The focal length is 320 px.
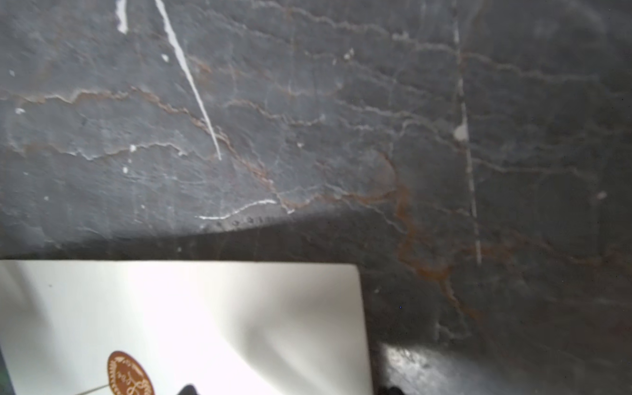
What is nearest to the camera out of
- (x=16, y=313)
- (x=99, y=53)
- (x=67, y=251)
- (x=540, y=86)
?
(x=540, y=86)

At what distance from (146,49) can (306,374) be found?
0.121 m

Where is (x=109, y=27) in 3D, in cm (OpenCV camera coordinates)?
(-7.3, -5.5, 11.0)

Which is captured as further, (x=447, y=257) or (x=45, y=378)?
(x=45, y=378)

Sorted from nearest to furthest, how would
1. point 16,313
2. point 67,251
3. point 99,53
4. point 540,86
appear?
point 540,86 < point 99,53 < point 67,251 < point 16,313

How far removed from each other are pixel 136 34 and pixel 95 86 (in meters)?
0.026

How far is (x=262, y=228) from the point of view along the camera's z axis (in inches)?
4.33

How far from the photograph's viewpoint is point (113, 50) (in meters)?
0.112

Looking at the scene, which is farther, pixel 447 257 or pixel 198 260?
pixel 198 260

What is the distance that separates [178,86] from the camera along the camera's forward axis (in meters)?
0.108

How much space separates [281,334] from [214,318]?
2.8 centimetres

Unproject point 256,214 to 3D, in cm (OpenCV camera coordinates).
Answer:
(-2.1, 0.6, 10.9)

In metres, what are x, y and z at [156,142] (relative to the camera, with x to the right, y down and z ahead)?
(-0.059, -0.019, 0.115)

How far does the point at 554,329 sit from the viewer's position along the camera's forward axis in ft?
0.301

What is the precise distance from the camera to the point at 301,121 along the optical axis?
9.9cm

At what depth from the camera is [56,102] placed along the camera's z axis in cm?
12.3

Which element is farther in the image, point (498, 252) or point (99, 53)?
point (99, 53)

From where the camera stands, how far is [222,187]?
0.111 m

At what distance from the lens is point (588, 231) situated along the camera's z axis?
85 millimetres

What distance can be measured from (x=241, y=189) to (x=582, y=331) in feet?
0.348

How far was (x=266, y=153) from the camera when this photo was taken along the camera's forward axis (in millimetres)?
104

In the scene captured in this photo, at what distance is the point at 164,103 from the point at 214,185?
0.103 ft

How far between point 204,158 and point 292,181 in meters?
0.033
